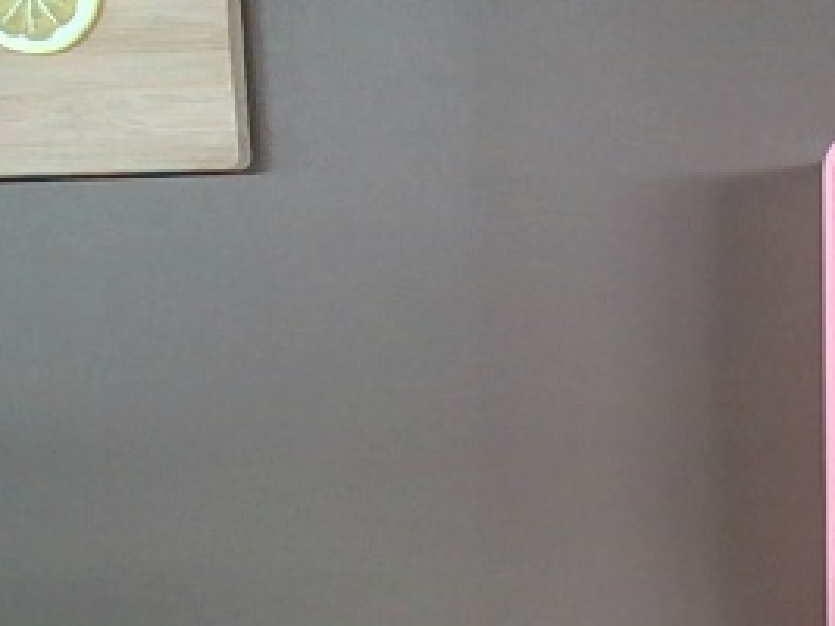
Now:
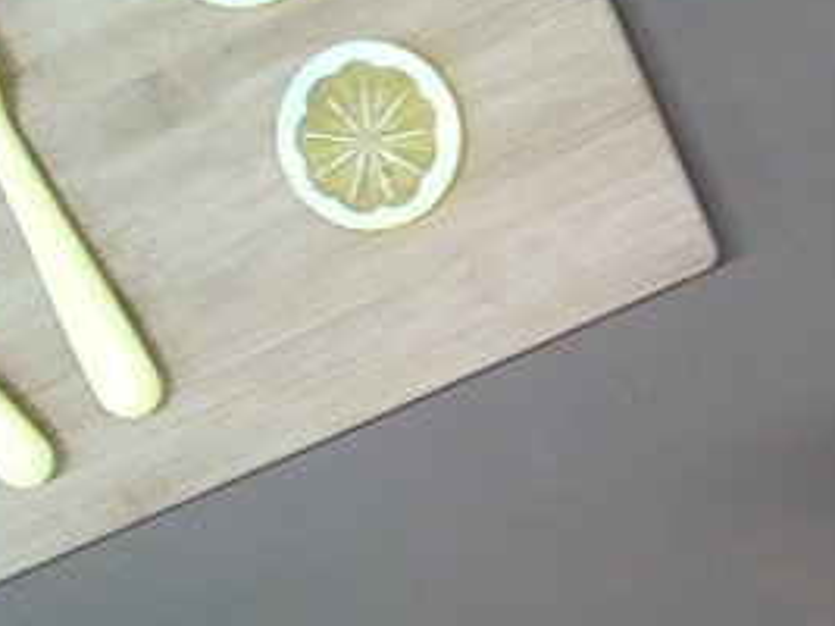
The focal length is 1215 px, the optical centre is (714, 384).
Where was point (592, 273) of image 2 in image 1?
[152, 140]
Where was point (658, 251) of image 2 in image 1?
[201, 143]
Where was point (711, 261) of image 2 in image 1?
[240, 166]
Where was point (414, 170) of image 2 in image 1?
[53, 21]
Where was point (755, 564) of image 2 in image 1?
[200, 388]
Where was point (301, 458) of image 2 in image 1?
out of view
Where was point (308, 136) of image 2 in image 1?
out of view
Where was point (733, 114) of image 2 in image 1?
[292, 75]
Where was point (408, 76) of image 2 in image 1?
out of view
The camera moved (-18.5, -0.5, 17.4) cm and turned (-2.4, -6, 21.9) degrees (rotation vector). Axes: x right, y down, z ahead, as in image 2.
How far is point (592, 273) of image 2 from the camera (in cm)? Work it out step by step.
Same point in image 1: (152, 140)
Lens distortion: small
Corrected for the turn = (152, 140) rotated by (2.4, 6, -21.9) degrees = (238, 296)
Parallax in x = 238 - 592 = -354 px
Pixels from centre = 238 - 714 = -476 px
Depth = (focal length * move right - pixels from centre * move ahead) / parallax = (1215 * (-18.5) - (-476) * 17.4) / (-354) = (-22477.5 - (-8282.4)) / (-354) = -14195.1 / (-354) = 40.1 cm
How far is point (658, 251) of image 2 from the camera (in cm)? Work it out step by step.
Same point in image 1: (201, 143)
Lens distortion: small
Corrected for the turn = (201, 143) rotated by (2.4, 6, -21.9) degrees = (280, 281)
Parallax in x = 280 - 658 = -378 px
Pixels from centre = 280 - 714 = -434 px
Depth = (focal length * move right - pixels from centre * move ahead) / parallax = (1215 * (-18.5) - (-434) * 17.4) / (-378) = (-22477.5 - (-7551.6)) / (-378) = -14925.9 / (-378) = 39.5 cm
